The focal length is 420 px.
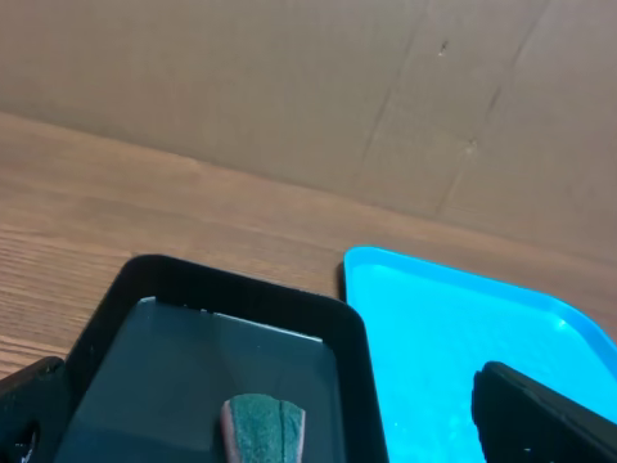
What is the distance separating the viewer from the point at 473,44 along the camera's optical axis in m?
0.55

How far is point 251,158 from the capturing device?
23.91 inches

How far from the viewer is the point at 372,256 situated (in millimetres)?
480

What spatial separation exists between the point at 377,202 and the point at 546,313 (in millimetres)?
266

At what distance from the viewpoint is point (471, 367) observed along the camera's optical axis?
385mm

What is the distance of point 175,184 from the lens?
0.51 metres

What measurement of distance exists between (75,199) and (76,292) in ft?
0.48

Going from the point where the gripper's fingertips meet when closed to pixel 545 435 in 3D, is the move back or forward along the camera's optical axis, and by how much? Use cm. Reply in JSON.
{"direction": "back", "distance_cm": 1.9}

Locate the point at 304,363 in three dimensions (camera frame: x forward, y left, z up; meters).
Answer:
(0.322, 0.004, -0.101)

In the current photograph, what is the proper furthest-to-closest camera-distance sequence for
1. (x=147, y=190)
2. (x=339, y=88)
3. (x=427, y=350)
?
(x=339, y=88), (x=147, y=190), (x=427, y=350)

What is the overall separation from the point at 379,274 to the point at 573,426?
40.1 cm

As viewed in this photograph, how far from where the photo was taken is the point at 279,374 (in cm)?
30.4

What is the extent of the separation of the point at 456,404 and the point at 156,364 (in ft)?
0.77

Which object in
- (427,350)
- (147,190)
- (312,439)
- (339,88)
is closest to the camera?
(312,439)

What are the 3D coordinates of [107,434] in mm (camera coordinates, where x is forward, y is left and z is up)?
(227, 115, -116)

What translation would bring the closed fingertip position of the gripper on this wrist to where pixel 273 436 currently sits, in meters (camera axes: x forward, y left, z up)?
(0.140, 0.011, -0.082)

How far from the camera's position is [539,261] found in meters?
0.66

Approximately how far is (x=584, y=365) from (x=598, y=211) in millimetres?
345

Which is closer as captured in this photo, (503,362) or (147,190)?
(503,362)

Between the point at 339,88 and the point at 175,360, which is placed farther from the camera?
the point at 339,88

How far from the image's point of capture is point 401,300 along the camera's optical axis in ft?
1.45

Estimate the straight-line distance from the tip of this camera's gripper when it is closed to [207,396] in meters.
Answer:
0.20

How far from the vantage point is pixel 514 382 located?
8.6 cm

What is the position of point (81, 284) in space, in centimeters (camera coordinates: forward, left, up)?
(31.9, 18.2, -4.3)

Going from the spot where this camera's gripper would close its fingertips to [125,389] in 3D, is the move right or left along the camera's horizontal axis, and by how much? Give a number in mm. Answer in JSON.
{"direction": "left", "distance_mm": 107}

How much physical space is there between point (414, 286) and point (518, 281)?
190 millimetres

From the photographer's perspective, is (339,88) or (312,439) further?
(339,88)
